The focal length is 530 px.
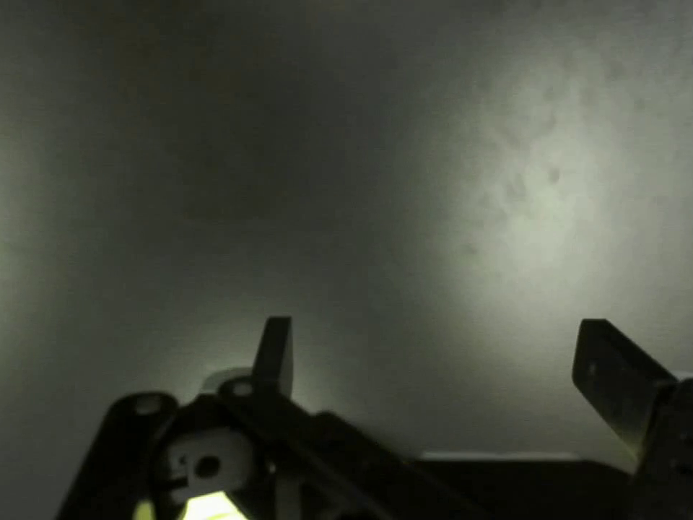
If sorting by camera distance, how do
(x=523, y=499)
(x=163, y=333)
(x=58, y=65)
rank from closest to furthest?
(x=523, y=499), (x=58, y=65), (x=163, y=333)

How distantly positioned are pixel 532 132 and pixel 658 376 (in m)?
0.24

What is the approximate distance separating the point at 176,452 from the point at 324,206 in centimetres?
24.0

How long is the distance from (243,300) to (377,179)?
115 mm

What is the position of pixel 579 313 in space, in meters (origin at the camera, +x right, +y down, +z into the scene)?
(0.166, 0.038, 0.381)

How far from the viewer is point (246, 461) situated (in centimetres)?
11.2

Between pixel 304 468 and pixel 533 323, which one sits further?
pixel 533 323

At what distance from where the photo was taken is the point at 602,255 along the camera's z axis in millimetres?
370

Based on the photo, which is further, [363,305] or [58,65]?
[363,305]

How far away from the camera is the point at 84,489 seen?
84mm

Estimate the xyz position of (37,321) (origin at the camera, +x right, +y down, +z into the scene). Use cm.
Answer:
(-19.1, 3.8, 32.4)

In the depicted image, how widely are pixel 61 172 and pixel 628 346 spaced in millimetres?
297

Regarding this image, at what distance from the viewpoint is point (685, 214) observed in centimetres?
36.9

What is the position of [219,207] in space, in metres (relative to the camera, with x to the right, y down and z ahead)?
(-0.078, -0.032, 0.321)

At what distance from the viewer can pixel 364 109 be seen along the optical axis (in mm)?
317

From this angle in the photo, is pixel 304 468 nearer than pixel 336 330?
Yes

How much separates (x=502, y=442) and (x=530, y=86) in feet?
0.84

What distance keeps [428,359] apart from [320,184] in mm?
146

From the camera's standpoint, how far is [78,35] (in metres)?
0.28

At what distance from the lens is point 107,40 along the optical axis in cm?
28.7

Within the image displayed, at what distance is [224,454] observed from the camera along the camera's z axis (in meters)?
0.11

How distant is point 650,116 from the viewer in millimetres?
344

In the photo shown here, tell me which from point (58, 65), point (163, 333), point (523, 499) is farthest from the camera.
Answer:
point (163, 333)
